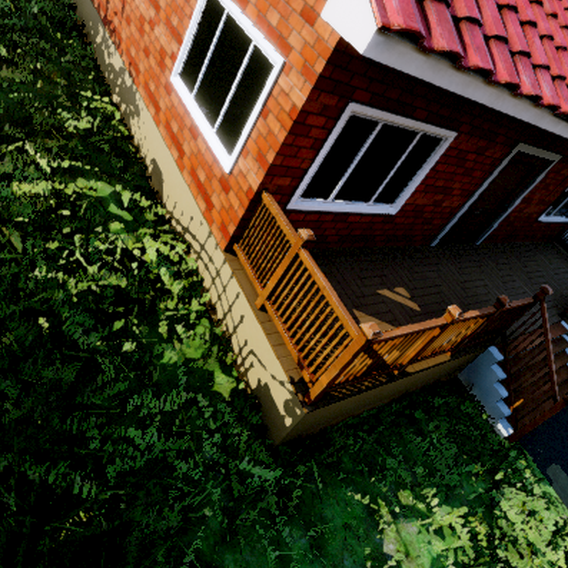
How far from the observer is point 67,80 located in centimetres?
732

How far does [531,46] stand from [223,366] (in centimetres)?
493

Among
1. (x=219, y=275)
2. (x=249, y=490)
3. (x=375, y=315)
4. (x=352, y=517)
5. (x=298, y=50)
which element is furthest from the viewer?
(x=375, y=315)

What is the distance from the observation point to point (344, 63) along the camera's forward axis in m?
3.84

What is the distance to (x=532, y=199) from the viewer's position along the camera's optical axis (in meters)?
8.49

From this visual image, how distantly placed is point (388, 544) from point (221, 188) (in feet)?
13.1

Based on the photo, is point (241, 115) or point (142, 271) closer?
point (241, 115)

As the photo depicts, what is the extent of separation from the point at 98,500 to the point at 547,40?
658 centimetres

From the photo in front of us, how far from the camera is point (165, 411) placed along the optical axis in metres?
4.52

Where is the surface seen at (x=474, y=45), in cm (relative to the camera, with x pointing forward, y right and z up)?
(364, 165, 208)

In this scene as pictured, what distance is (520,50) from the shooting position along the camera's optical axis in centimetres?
435

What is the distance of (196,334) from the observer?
526cm

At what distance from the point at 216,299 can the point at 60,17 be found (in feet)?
22.2

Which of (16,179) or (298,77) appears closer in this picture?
(298,77)

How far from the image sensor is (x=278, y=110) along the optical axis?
430 centimetres

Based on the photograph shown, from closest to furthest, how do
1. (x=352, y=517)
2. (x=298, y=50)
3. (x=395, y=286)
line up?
1. (x=298, y=50)
2. (x=352, y=517)
3. (x=395, y=286)

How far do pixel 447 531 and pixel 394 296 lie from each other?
8.83 ft

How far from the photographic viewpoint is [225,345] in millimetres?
5304

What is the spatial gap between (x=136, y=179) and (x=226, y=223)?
221 centimetres

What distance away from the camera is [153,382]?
466 centimetres

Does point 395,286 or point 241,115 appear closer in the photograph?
point 241,115

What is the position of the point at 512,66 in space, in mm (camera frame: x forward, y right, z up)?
(4037, 2205, 2097)

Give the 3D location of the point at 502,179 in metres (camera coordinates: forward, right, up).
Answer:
(7.32, 3.70, 1.77)
